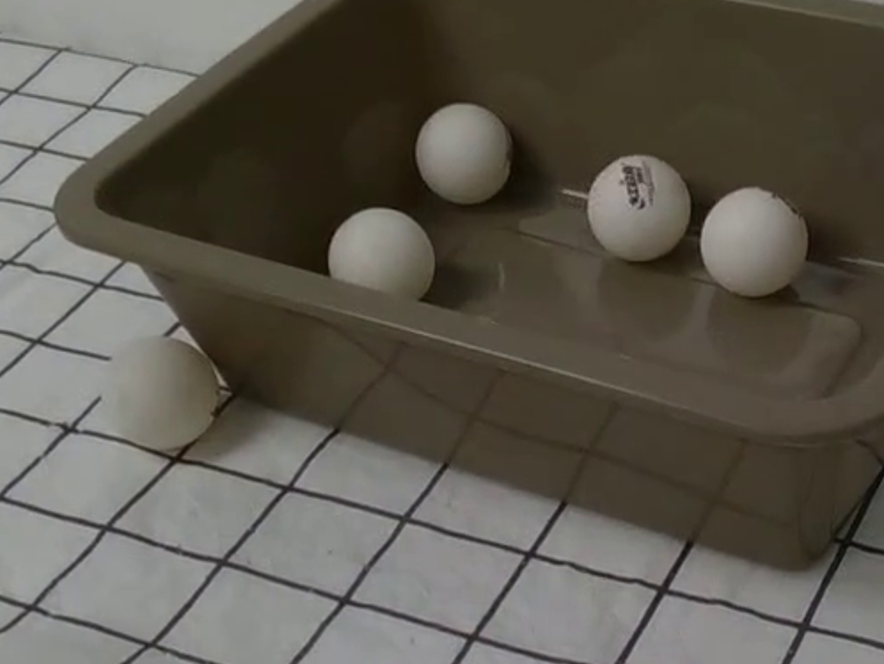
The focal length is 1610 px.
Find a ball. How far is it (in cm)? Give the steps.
Position in the image: (636, 205)
Opposite edges: (638, 155), (638, 260)
Apparent size = 260 - 155 = 105 px
Physical size ≈ 4.0 cm
Distance = focal length * physical size / apparent size = 1610 * 4.0 / 105 = 61.3 cm
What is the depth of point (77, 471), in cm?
59.7
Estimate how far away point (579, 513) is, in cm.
55.5
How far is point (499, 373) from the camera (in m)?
0.497
